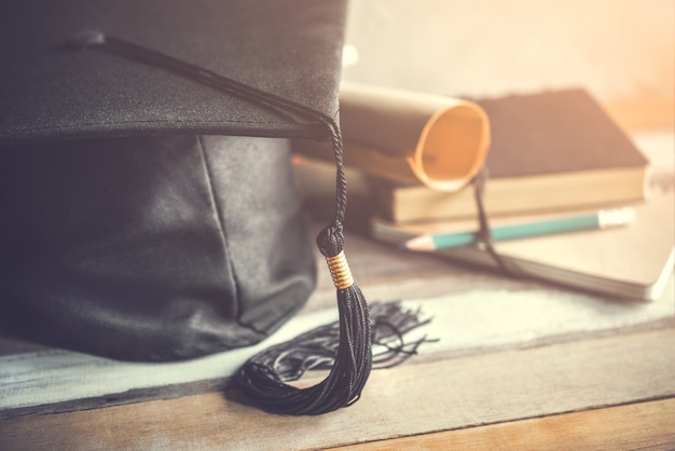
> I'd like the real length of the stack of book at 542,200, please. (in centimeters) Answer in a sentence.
That's around 25 cm.
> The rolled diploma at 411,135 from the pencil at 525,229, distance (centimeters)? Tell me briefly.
Best guess: 10 cm.
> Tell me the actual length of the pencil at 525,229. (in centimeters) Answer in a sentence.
That's around 15 cm.
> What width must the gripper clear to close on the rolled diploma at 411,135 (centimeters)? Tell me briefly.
About 6 cm.
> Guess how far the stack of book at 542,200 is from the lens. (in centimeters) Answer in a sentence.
Its depth is about 76 cm.
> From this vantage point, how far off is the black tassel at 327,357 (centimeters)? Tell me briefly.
Close to 66 cm.
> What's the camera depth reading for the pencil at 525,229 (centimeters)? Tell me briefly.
Around 74 cm.
